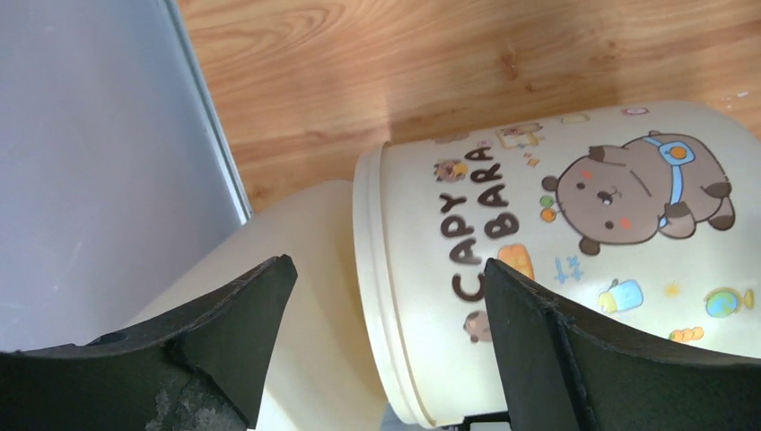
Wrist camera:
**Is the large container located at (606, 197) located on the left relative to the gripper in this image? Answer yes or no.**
No

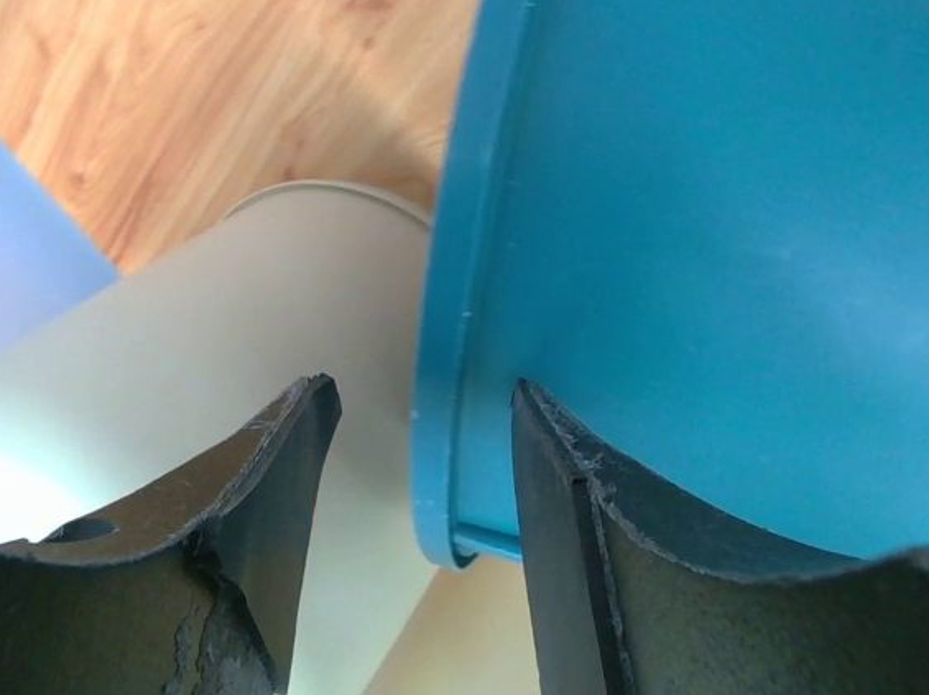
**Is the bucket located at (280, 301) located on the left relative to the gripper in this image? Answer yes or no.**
Yes

